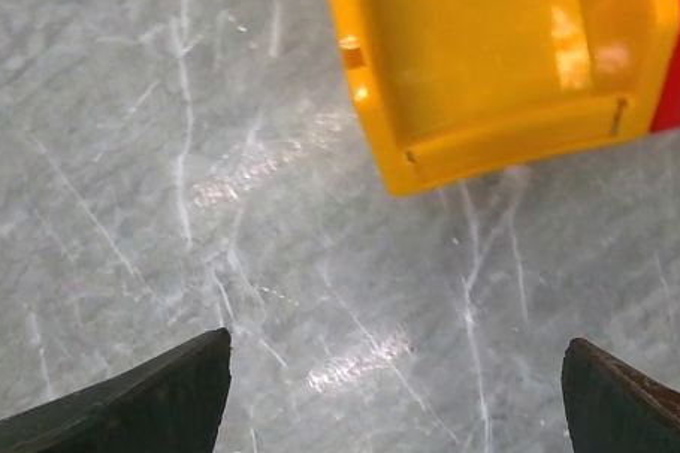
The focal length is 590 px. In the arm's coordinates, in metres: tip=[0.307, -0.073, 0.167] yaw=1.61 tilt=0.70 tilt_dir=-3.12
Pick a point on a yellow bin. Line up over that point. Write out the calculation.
Yellow bin: at (495, 36)
Where the gripper would land: (403, 257)
Error right in the picture ≈ 0.042 m
Error up in the picture ≈ 0.107 m
Picture right, in the arm's axes = (cos(yaw), sin(yaw)) = (cos(1.61), sin(1.61)) = (-0.039, 0.999)
Picture up, in the arm's axes = (-sin(yaw), cos(yaw)) = (-0.999, -0.039)
Move = error right × picture right + error up × picture up = 0.042 × (-0.039, 0.999) + 0.107 × (-0.999, -0.039) = (-0.109, 0.038) m
New position = tip + move = (0.307, -0.073) + (-0.109, 0.038) = (0.198, -0.035) m
Length of the move = √((-0.109)² + 0.038²) = 0.115 m
Lined up before the move (within 0.02 m)? 0.115 ≥ 0.02, so no
